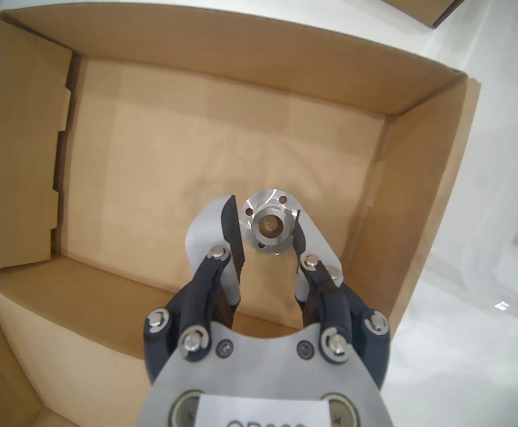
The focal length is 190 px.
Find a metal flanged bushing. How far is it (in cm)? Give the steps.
Position in the image: (268, 214)
Edges: (261, 252), (276, 189)
Apparent span = sqrt((276 - 261)**2 + (252 - 189)**2) = 65 px
Real span ~ 4.9 cm
Depth = focal length * real span / apparent span = 190 * 4.9 / 65 = 14.3 cm
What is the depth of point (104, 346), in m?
0.132
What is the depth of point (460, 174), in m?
0.152
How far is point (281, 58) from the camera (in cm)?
11.8
